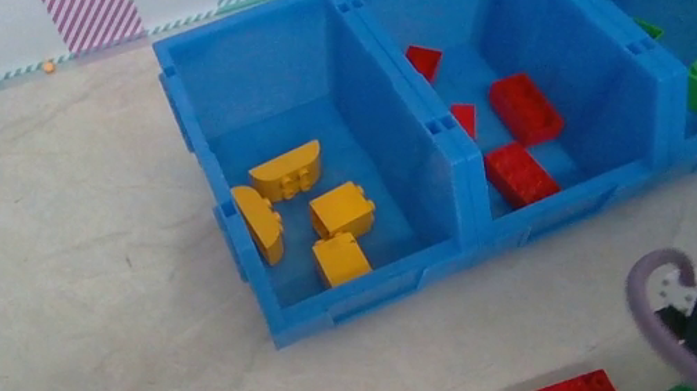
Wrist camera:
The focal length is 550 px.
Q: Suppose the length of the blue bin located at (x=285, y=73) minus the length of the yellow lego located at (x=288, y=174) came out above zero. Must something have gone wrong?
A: no
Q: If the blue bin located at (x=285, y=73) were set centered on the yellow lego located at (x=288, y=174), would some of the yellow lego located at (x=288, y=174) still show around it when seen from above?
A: no
